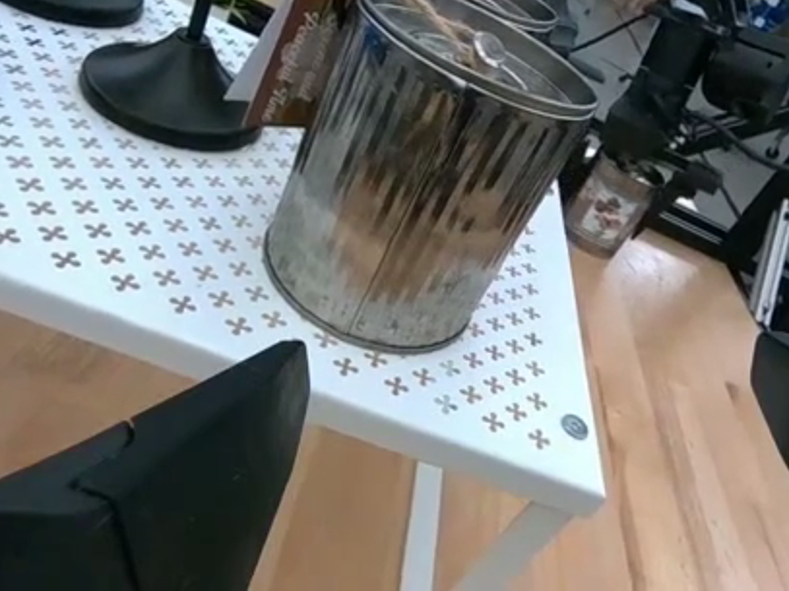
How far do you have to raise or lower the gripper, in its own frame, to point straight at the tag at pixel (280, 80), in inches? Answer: Up 1.5 in.
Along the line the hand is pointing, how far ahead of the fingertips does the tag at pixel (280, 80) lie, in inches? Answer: 3.8 in.
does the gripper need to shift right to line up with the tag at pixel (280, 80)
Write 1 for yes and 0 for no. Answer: 0
